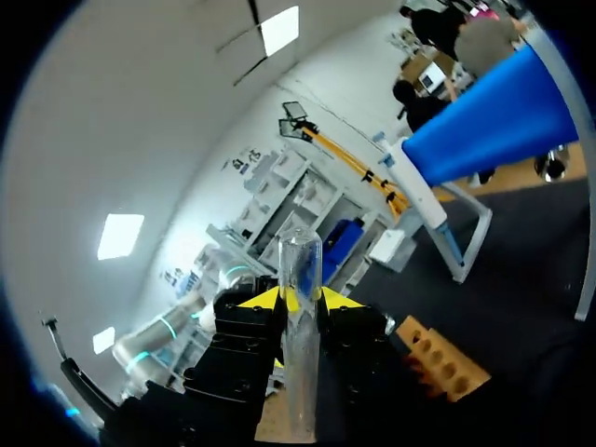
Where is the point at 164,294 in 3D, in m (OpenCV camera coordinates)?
(-2.208, 1.234, 2.407)

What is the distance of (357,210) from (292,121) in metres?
1.326

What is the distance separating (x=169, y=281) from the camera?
7.903 ft

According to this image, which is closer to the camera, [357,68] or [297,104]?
[297,104]

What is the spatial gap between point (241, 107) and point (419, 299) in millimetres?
2770

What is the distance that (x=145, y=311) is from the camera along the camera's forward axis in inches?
94.76

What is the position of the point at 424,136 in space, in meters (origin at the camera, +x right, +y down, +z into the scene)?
(0.134, -0.090, 0.173)

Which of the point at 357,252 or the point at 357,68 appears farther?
the point at 357,68

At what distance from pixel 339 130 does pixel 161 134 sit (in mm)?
2106

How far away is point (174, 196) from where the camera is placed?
2.243 m

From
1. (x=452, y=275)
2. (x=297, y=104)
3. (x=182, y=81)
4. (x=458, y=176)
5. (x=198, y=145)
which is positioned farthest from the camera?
(x=198, y=145)

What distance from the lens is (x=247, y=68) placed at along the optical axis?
1750 millimetres

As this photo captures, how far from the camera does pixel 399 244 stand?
0.493 meters

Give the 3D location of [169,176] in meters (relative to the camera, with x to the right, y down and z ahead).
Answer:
(-1.585, -0.492, 1.919)

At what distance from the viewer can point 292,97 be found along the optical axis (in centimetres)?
241.1

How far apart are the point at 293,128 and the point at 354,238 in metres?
1.164

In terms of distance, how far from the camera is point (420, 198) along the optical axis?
21.5 centimetres

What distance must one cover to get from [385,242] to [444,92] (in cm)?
160.1

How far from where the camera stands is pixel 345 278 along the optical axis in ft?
6.850

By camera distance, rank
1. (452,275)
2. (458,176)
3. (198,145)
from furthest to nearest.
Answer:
(198,145), (452,275), (458,176)

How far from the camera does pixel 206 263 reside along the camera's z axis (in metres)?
1.953

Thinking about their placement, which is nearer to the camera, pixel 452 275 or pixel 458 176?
pixel 458 176

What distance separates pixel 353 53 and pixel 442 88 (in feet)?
6.931
